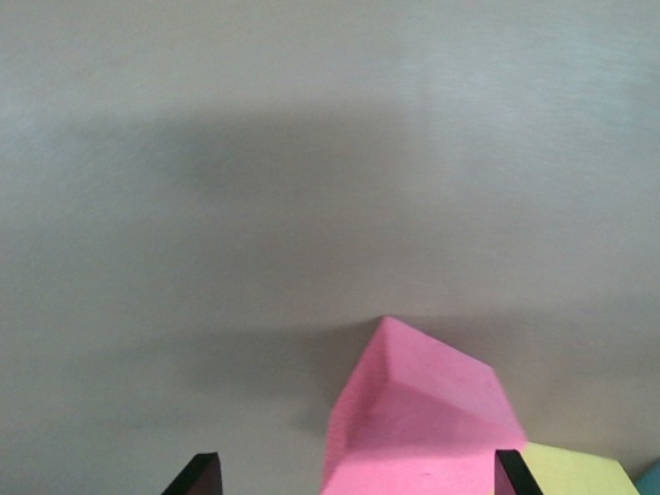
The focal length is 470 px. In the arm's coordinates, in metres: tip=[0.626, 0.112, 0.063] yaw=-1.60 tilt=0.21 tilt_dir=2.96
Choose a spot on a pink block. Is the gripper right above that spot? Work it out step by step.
Pink block: at (422, 417)
Going straight down, the gripper lands at: (360, 441)
Error right in the picture ≈ 0.024 m
Error up in the picture ≈ 0.011 m
Picture right, in the arm's axes = (cos(yaw), sin(yaw)) = (cos(-1.60), sin(-1.60)) = (-0.029, -1.000)
Picture up, in the arm's axes = (-sin(yaw), cos(yaw)) = (1.000, -0.029)
Move = error right × picture right + error up × picture up = 0.024 × (-0.029, -1.000) + 0.011 × (1.000, -0.029) = (0.010, -0.024) m
Target = tip + move = (0.626, 0.112) + (0.010, -0.024) = (0.636, 0.088) m
Distance to move = √(0.010² + (-0.024)²) = 0.026 m
Lined up (within 0.02 m)? 0.026 ≥ 0.02, so no
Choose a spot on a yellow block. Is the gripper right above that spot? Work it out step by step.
Yellow block: at (580, 479)
Going straight down, the gripper lands at: (360, 441)
Error right in the picture ≈ 0.103 m
Error up in the picture ≈ -0.052 m
Picture right, in the arm's axes = (cos(yaw), sin(yaw)) = (cos(-1.60), sin(-1.60)) = (-0.029, -1.000)
Picture up, in the arm's axes = (-sin(yaw), cos(yaw)) = (1.000, -0.029)
Move = error right × picture right + error up × picture up = 0.103 × (-0.029, -1.000) + (-0.052) × (1.000, -0.029) = (-0.055, -0.101) m
Target = tip + move = (0.626, 0.112) + (-0.055, -0.101) = (0.571, 0.011) m
Distance to move = √((-0.055)² + (-0.101)²) = 0.115 m
Lined up (within 0.02 m)? 0.115 ≥ 0.02, so no
